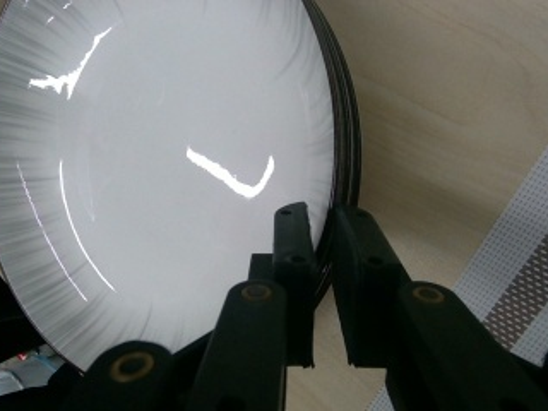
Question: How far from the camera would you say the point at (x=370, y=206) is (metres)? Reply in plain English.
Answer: From the viewpoint of this photo, the point at (x=370, y=206) is 0.14 m away.

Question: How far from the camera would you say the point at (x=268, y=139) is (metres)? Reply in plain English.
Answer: From the viewpoint of this photo, the point at (x=268, y=139) is 0.14 m away.

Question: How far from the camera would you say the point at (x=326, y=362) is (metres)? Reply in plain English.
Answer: From the viewpoint of this photo, the point at (x=326, y=362) is 0.16 m away.

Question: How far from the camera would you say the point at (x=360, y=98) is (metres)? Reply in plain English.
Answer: From the viewpoint of this photo, the point at (x=360, y=98) is 0.14 m away.

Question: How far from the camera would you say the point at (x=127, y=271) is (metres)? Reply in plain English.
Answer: From the viewpoint of this photo, the point at (x=127, y=271) is 0.19 m away.

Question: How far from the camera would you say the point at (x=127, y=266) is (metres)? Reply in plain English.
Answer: From the viewpoint of this photo, the point at (x=127, y=266) is 0.19 m away.

